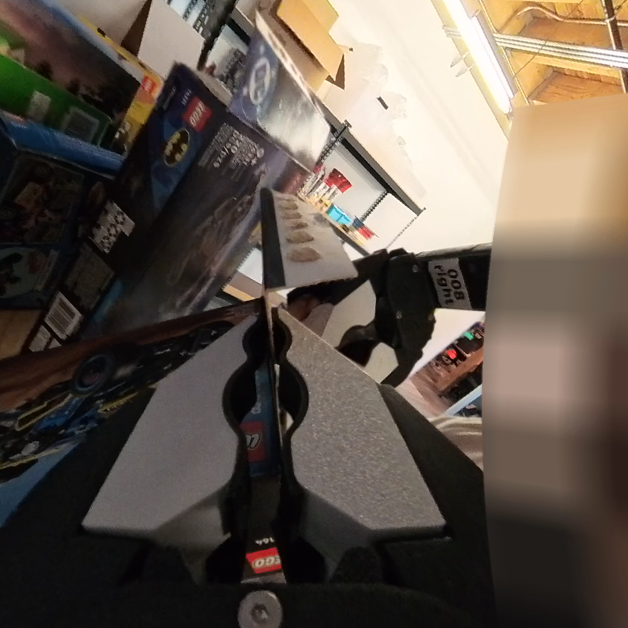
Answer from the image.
depth from camera for the stacked boxes at (23, 199)
1) 26.9 cm 2) 16.4 cm

1

How far away from the viewer does the toy box at (14, 426) sit?
1) 17.2 cm 2) 11.1 cm

1

Estimate the real-world distance between the toy box at (14, 426) and the stacked boxes at (23, 199).
1) 18.3 cm 2) 26.8 cm

1

The spot at (4, 360): less than 60 cm from camera?
1) Yes 2) No

1

